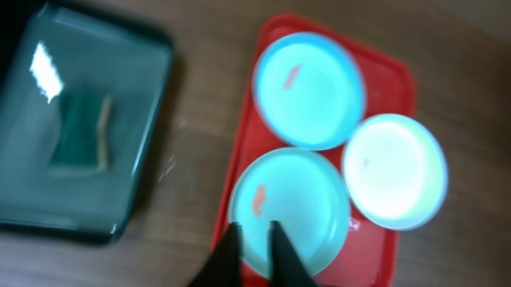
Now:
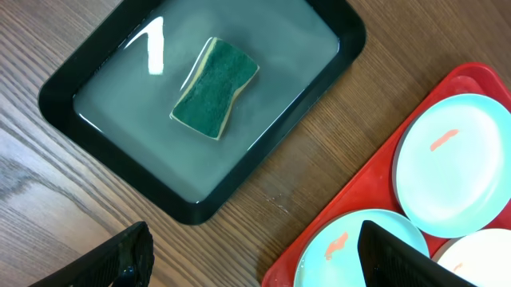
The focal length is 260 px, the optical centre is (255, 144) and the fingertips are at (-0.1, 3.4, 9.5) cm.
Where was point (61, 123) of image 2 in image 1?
out of view
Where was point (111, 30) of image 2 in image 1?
out of view
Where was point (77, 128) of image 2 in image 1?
out of view
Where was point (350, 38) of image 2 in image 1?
[167, 46]
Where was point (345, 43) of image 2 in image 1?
[168, 51]
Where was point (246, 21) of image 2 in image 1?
[81, 70]
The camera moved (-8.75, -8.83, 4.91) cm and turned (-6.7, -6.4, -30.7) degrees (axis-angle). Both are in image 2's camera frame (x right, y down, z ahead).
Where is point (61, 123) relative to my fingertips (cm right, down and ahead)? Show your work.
Match in image 1: out of view, so can't triangulate
Estimated depth ≈ 23.1 cm
Right of the camera ≈ -17.5 cm
Down from the camera ≈ -1.9 cm
Offset = (right, down, depth) - fingertips = (-17.5, -1.9, 23.1) - (-0.1, 3.4, 9.5) = (-17.4, -5.3, 13.6) cm
Between the fingers? no
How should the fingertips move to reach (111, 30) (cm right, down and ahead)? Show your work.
Match in image 1: out of view, so can't triangulate
Estimated depth ≈ 23.0 cm
Right of the camera ≈ -12.9 cm
Down from the camera ≈ -10.2 cm
Offset = (right, down, depth) - fingertips = (-12.9, -10.2, 23.0) - (-0.1, 3.4, 9.5) = (-12.8, -13.6, 13.5) cm
Between the fingers? no
